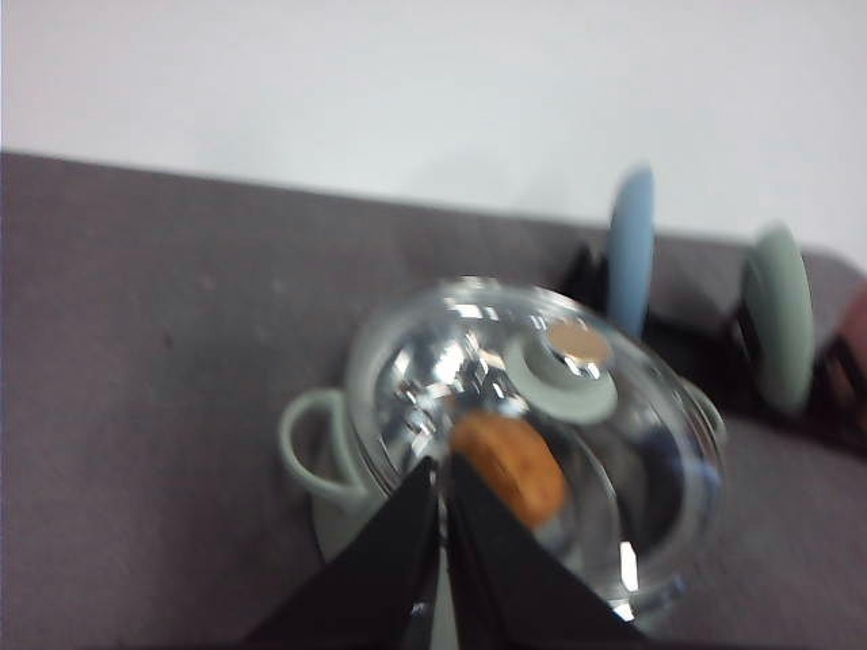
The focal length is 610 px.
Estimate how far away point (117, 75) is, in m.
0.643
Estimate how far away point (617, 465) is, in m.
0.473
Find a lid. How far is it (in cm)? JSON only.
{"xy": [470, 344], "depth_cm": 47.1}
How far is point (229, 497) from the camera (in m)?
0.438
